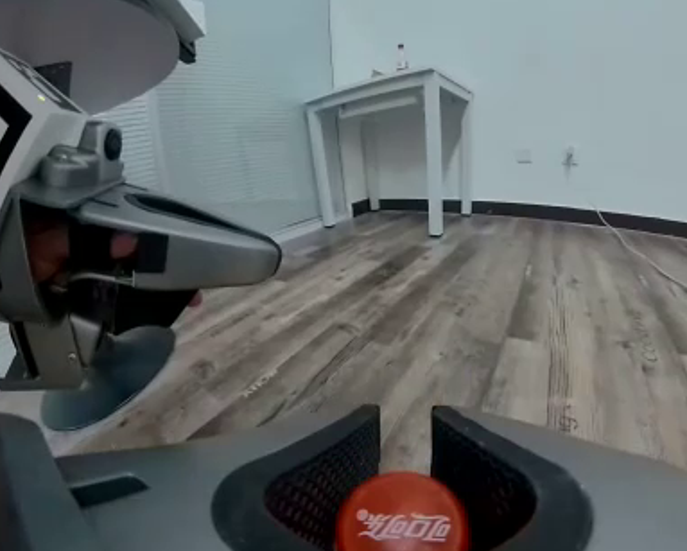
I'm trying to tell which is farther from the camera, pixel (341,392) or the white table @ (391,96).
My answer is the white table @ (391,96).

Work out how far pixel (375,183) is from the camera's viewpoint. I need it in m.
1.843 m or so.

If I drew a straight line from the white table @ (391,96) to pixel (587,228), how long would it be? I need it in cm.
I'd say 114.8 cm.

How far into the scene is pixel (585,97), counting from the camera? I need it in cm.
The camera is 82.3 cm from pixel (585,97).

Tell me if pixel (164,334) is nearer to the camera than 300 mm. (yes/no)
No.

